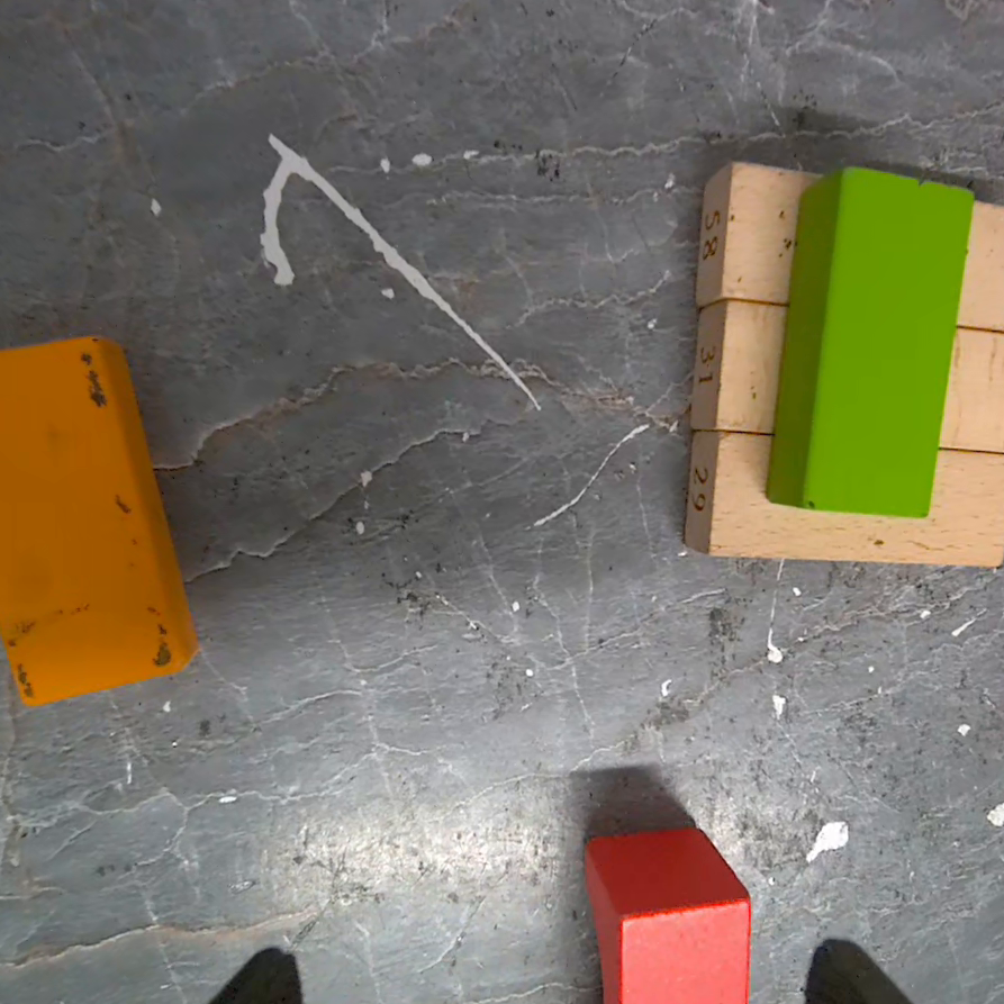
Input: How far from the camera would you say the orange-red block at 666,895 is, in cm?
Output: 16.0 cm.
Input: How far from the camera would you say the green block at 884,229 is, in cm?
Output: 14.3 cm.
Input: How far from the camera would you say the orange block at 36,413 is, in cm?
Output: 13.1 cm.
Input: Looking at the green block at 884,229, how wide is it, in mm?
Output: 32 mm.
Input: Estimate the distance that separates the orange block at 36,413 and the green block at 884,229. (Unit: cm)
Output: 15.6 cm.
